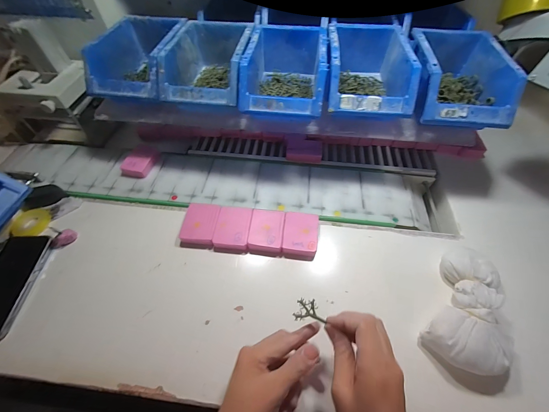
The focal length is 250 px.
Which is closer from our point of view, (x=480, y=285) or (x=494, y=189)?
(x=480, y=285)

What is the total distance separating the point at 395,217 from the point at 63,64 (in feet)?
2.241

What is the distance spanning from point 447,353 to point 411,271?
126mm

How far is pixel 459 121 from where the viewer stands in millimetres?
358

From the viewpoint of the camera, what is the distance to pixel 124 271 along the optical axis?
14.59 inches

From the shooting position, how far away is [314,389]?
0.288m

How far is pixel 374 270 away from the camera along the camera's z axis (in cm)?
40.3

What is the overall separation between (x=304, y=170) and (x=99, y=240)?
14.28 inches

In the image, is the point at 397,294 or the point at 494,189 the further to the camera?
the point at 494,189

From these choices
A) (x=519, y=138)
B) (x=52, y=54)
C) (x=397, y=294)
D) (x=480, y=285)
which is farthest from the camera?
(x=519, y=138)

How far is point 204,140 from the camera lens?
0.532 metres

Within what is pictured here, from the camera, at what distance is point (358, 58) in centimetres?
45.8

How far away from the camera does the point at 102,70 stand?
0.404 metres

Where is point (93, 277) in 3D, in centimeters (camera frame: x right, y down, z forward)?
(-26.5, 10.5, 36.2)

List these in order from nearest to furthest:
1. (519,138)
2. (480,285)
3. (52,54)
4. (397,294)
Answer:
(480,285) → (397,294) → (52,54) → (519,138)

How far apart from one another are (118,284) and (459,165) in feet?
2.129

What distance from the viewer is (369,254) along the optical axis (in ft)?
1.334

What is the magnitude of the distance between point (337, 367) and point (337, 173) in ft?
1.073

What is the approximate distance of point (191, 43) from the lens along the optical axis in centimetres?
43.9

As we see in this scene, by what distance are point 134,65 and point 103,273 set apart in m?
0.386

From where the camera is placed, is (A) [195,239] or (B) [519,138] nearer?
(A) [195,239]

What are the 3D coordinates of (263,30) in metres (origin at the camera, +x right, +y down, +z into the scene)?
(-0.018, -0.302, 0.425)

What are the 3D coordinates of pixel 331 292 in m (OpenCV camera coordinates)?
(0.093, 0.142, 0.405)
